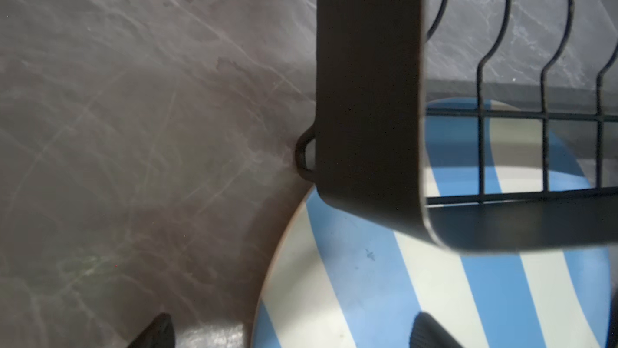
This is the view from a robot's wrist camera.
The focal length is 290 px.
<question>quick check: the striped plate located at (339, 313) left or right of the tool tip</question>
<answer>right</answer>
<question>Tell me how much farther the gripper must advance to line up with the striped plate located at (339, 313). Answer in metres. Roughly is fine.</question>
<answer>0.03</answer>
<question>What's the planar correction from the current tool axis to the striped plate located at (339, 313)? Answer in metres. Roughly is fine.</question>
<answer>right: 0.02; down: 0.03</answer>
